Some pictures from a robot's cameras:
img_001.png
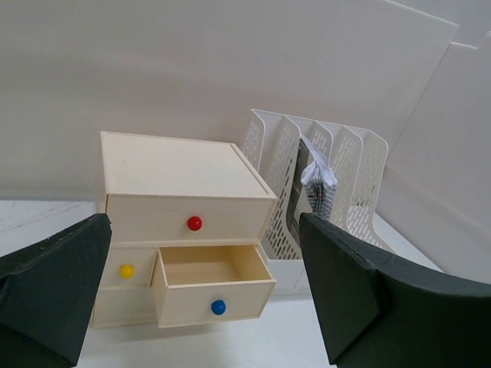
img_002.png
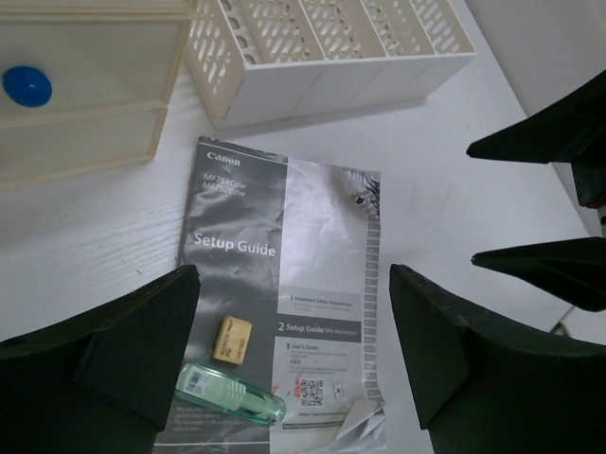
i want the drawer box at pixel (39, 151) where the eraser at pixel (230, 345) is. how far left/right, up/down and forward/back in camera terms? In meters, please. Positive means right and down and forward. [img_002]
(+0.116, +0.137, +0.041)

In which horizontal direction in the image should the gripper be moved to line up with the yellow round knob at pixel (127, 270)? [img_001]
left

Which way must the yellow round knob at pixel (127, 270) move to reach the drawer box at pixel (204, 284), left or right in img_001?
right

